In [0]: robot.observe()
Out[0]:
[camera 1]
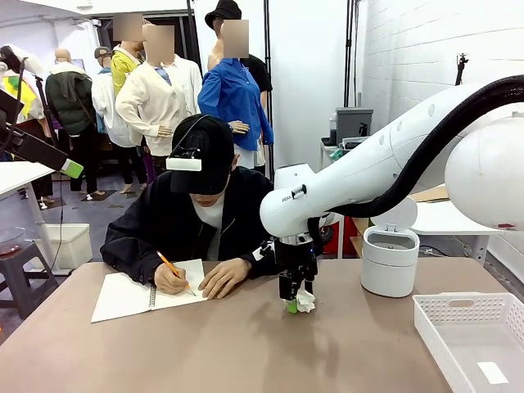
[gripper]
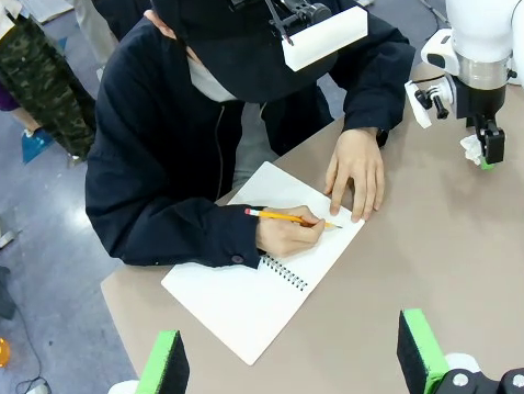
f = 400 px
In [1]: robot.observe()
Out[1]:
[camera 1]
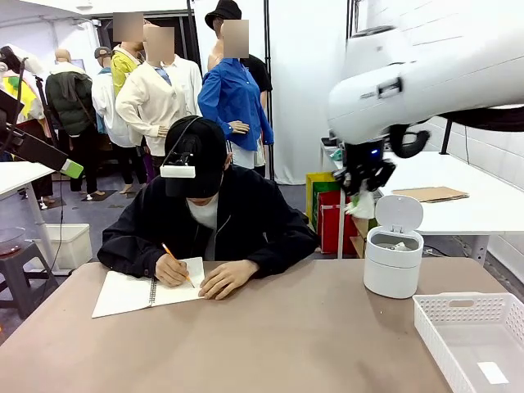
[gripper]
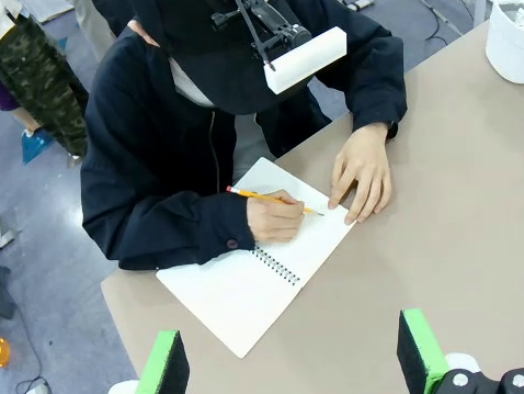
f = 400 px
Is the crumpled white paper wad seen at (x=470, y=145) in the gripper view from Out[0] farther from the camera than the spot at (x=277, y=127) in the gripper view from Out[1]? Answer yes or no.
No
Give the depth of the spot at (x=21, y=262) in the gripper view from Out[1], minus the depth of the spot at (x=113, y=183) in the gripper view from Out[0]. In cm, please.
127.4 centimetres
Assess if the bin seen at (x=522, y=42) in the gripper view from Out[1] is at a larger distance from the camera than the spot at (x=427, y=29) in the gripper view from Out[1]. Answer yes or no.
No
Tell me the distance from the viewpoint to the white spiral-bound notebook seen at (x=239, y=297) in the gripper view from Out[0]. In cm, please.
58.9 centimetres
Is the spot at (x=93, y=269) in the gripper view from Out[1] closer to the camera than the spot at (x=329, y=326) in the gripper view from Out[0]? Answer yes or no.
No
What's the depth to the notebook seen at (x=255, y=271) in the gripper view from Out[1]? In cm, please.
60.0 centimetres
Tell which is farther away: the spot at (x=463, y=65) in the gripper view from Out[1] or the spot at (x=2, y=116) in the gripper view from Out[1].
The spot at (x=2, y=116) in the gripper view from Out[1]
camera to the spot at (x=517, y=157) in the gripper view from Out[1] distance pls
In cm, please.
57.5 centimetres
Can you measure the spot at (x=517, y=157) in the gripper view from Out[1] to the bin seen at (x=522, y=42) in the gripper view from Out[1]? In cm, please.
20.4 centimetres
